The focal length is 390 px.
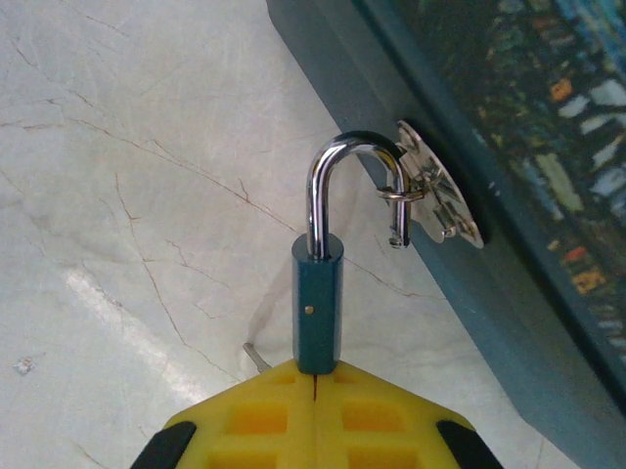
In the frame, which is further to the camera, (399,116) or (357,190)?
(357,190)

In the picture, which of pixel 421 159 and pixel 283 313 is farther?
pixel 283 313

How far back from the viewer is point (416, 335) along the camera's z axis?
0.121 metres

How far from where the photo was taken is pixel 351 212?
0.405ft

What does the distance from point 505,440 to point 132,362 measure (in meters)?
0.121

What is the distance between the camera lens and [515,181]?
1.88 inches

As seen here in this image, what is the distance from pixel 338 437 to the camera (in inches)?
2.37

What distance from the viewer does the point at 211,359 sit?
4.89 inches

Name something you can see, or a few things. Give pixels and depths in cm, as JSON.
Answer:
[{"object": "dark blue tin", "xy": [509, 225], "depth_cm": 5.0}, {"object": "latch", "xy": [435, 200], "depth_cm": 6.6}, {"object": "padlock", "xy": [316, 288], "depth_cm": 7.5}]

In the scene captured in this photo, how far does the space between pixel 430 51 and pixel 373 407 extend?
0.061 m

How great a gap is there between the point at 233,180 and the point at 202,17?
5.7cm

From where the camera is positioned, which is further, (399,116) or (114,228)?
(114,228)

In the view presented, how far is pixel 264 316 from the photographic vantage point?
124 mm

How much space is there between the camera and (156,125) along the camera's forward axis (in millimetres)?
128

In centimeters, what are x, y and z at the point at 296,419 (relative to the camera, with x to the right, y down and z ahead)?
(-0.2, 3.1, 6.5)

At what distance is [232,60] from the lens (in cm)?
12.7

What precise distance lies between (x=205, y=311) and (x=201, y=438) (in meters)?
0.067

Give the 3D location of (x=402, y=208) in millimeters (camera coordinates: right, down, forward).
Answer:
(18, -5, 73)
